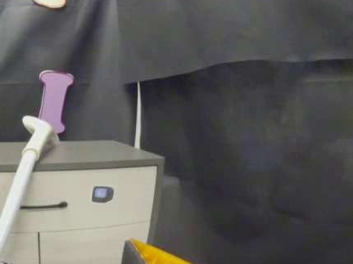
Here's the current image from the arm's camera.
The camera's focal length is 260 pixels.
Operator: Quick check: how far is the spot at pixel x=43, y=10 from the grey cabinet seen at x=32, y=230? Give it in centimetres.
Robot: 100.8 cm
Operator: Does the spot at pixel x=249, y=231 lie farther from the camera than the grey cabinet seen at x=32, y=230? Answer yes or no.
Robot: yes
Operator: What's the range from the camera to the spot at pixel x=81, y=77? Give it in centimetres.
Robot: 106.7 cm
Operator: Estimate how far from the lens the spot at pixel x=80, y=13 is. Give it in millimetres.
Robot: 1027 mm
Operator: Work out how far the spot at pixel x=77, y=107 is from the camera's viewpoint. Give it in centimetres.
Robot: 108.4 cm
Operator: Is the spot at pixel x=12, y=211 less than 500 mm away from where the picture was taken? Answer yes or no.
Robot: yes
